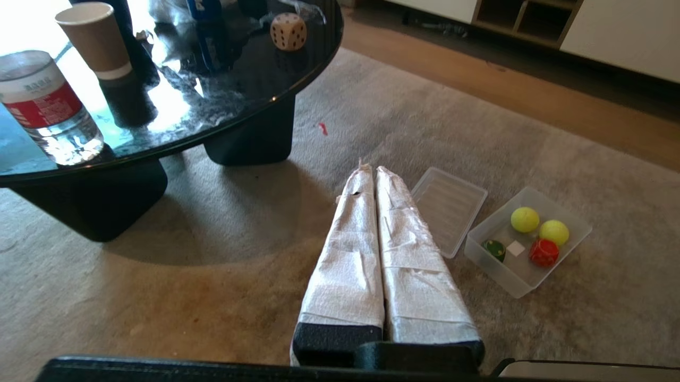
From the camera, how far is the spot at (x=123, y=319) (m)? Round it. 0.74m
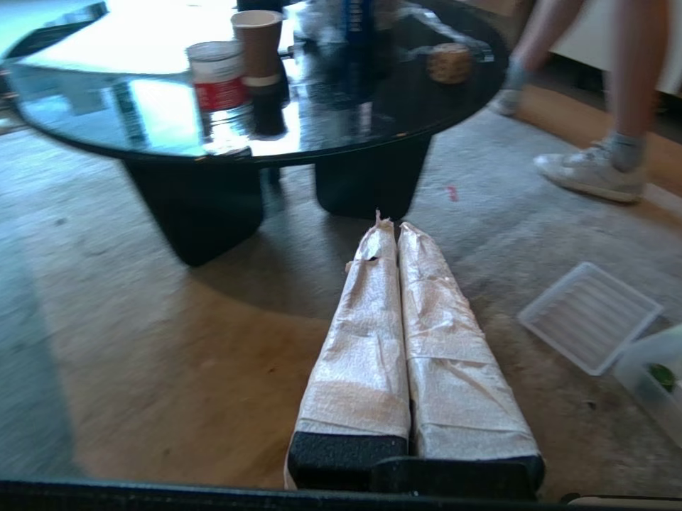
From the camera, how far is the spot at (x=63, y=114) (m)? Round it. 0.68m
